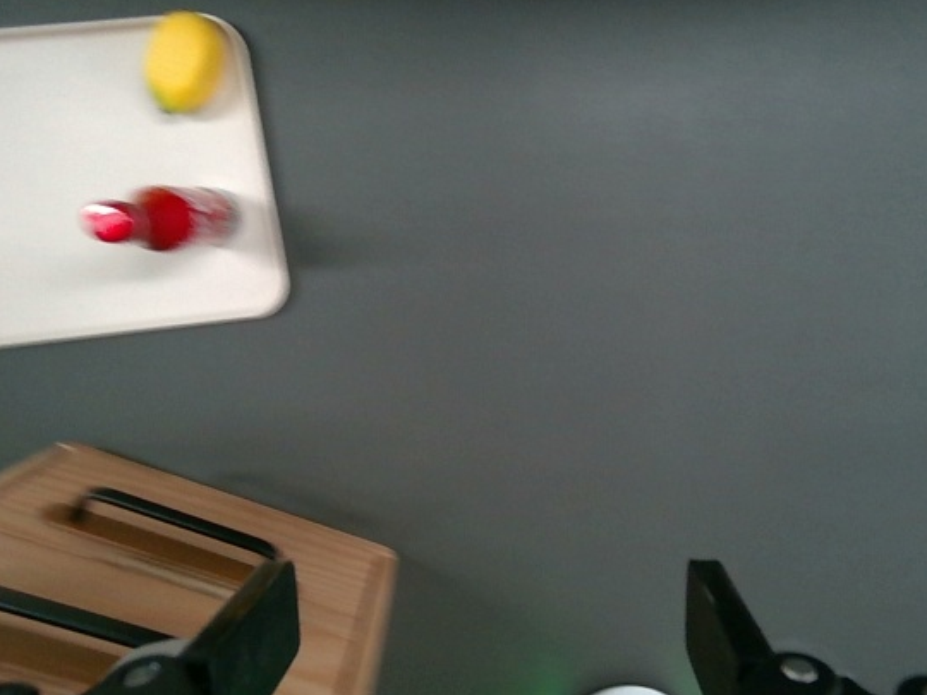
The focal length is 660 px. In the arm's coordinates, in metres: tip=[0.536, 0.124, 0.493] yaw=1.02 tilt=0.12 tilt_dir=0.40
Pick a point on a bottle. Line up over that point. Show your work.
Bottle: at (162, 217)
Going straight down, the gripper lands at: (468, 302)
Gap right in the image ≈ -0.214 m
Gap up in the image ≈ 0.085 m
Image right, in the arm's axes = (cos(yaw), sin(yaw)) = (cos(1.02), sin(1.02)) = (0.523, 0.852)
Image up, in the arm's axes = (-sin(yaw), cos(yaw)) = (-0.852, 0.523)
Move = gap right * image right + gap up * image up = -0.214 * (0.523, 0.852) + 0.085 * (-0.852, 0.523) = (-0.184, -0.138) m
Target = tip + move = (0.536, 0.124) + (-0.184, -0.138) = (0.352, -0.014) m
Distance to move = sqrt((-0.184)^2 + (-0.138)^2) = 0.230 m
Lined up before moving (within 0.02 m)? 0.230 >= 0.02, so no
